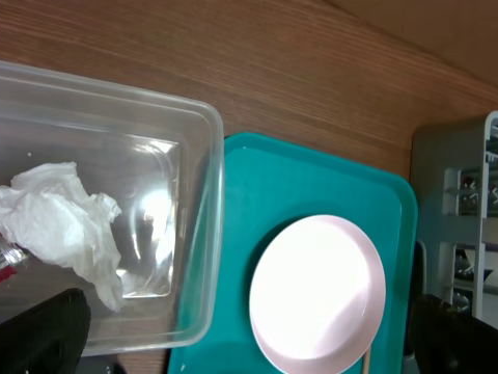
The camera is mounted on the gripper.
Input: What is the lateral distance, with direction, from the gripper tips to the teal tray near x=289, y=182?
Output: 1.8in to the right
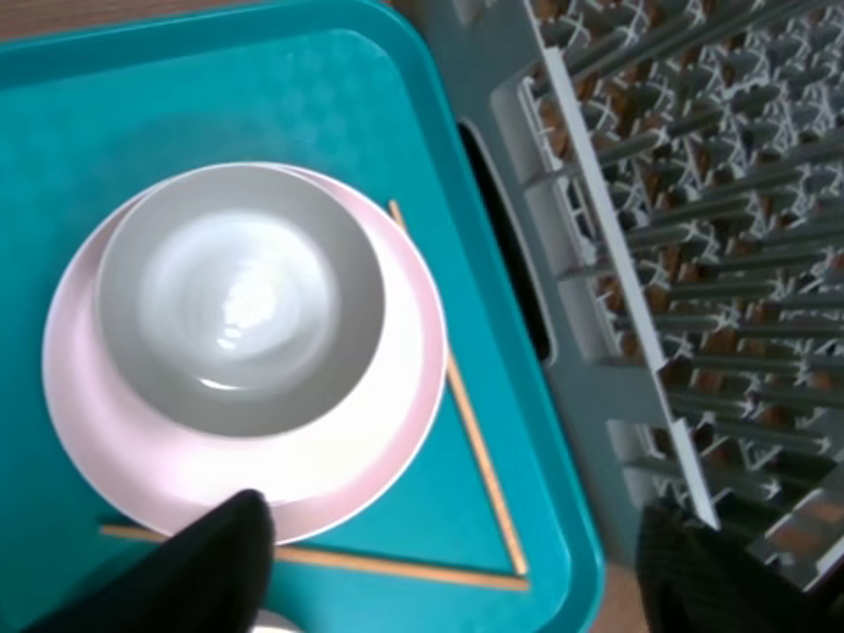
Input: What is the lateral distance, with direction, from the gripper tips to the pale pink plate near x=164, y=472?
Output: 5.5in to the left
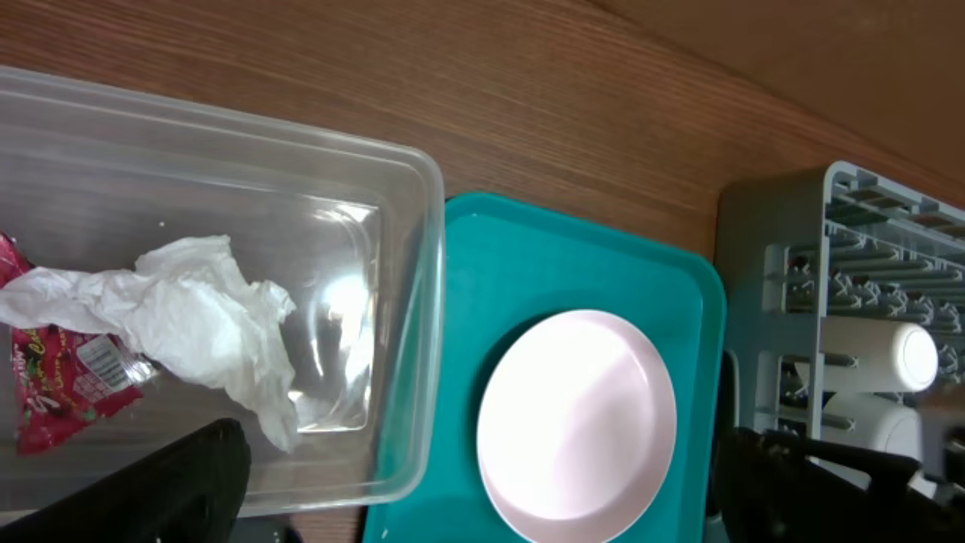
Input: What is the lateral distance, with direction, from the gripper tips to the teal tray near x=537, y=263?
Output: 1.7in to the right
